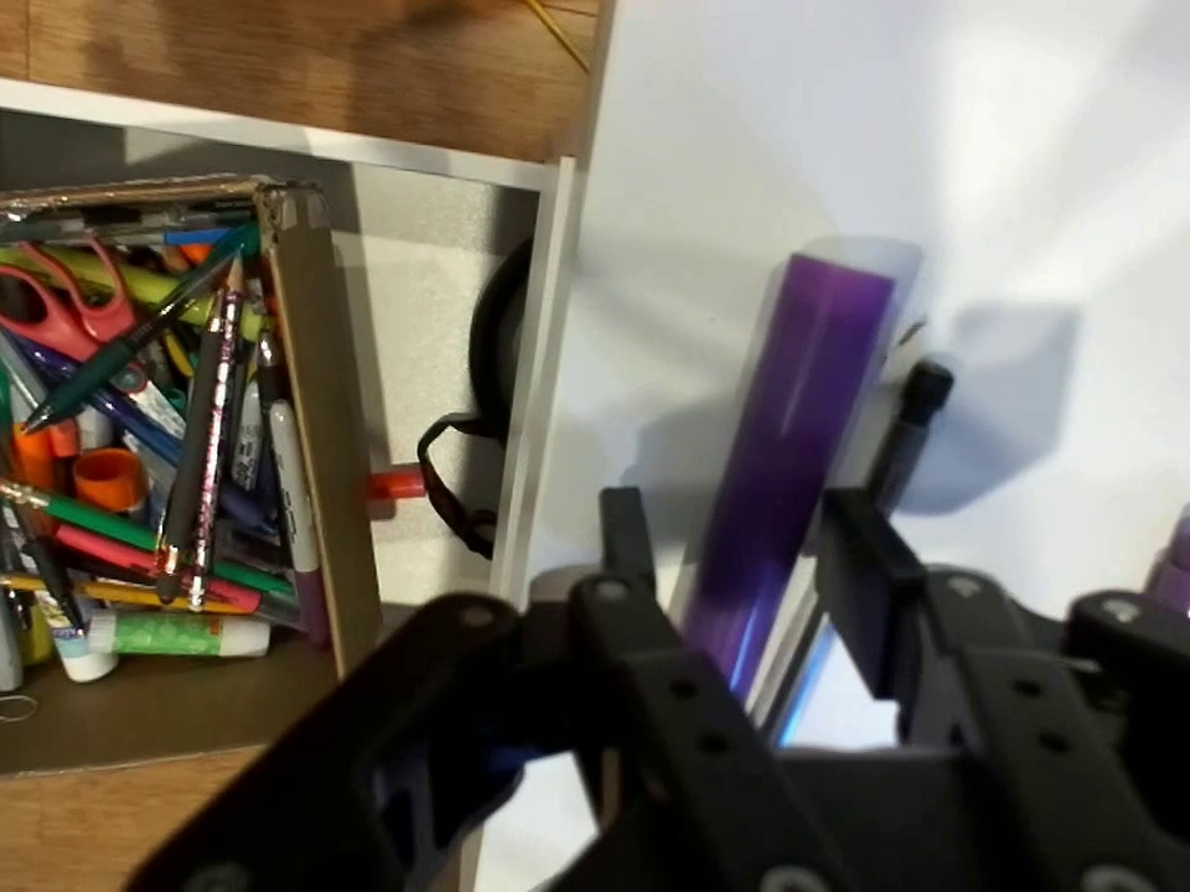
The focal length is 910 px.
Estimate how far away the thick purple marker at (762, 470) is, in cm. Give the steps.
True span: about 1.8 cm
Opposite edges: (728, 460), (822, 489)
Span in the image = sqrt((822 - 728)^2 + (489 - 460)^2) = 98 px
Distance from the camera = focal length * true span / span in the image = 910 * 1.8 / 98 = 16.7 cm
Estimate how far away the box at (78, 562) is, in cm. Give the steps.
True span: about 24.5 cm
Opposite edges: (40, 189), (99, 766)
Span in the image = sqrt((99 - 40)^2 + (766 - 189)^2) = 580 px
Distance from the camera = focal length * true span / span in the image = 910 * 24.5 / 580 = 38.4 cm
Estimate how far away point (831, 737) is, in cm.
20.4
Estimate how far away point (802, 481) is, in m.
0.17
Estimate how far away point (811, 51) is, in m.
0.16
